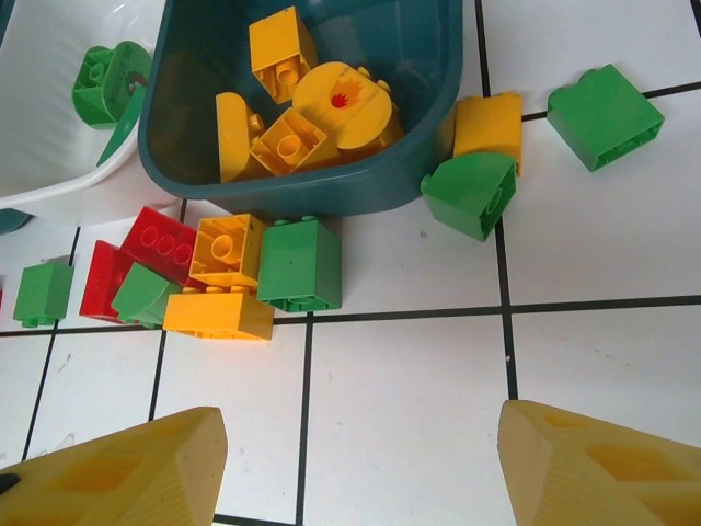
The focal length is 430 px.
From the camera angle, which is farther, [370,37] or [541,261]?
[370,37]

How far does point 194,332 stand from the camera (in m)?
0.242

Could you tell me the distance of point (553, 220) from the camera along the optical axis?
0.202 meters

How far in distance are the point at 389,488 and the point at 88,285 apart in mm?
205

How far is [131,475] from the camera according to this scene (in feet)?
0.209

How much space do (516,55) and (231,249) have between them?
0.609 feet

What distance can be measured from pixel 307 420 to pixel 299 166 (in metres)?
0.125

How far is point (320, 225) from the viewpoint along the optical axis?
0.704 ft

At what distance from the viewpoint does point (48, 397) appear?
11.19 inches

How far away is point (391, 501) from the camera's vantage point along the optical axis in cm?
19.1

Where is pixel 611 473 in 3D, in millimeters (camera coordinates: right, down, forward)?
(42, 33, 69)

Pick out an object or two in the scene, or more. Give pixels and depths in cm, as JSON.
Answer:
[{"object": "green brick", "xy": [300, 264], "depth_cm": 20.8}]

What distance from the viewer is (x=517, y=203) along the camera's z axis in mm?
211

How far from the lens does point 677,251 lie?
180mm

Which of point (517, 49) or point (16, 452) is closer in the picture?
point (517, 49)

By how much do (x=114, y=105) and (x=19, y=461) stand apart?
0.799 ft

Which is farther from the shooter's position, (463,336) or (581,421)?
(463,336)

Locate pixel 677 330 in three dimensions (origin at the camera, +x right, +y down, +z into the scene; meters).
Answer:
(0.132, 0.025, 0.172)
